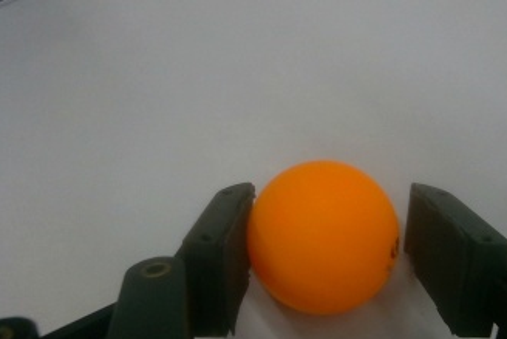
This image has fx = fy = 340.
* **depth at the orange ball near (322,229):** 8.0cm
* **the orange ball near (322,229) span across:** 3.4cm
